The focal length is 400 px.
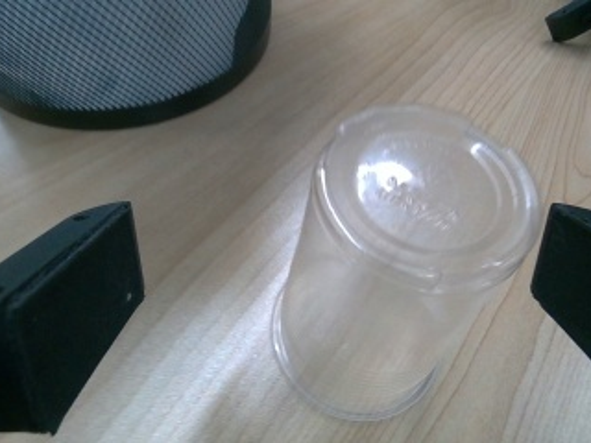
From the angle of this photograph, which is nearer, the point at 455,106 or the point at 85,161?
the point at 85,161

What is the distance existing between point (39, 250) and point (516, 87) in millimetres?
282

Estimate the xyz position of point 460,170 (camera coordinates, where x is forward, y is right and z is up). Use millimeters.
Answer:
(87, 36, 11)

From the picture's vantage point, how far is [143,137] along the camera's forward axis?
219mm

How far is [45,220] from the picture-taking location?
18.8 cm

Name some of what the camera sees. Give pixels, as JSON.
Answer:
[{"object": "upside-down clear plastic cup", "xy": [405, 268]}]

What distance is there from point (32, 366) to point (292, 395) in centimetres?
10.4

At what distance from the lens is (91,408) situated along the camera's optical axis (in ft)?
0.476

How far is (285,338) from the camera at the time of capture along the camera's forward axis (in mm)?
154

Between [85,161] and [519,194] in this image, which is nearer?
[519,194]

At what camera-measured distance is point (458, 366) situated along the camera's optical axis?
155 mm

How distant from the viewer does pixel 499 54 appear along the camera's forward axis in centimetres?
27.8

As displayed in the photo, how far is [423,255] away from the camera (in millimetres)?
77

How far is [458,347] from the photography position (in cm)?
15.9

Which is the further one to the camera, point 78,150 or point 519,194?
point 78,150

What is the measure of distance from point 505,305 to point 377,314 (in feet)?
0.350

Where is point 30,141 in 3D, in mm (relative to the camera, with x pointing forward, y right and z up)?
(214, -139, 42)

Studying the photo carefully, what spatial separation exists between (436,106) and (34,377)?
0.788 feet
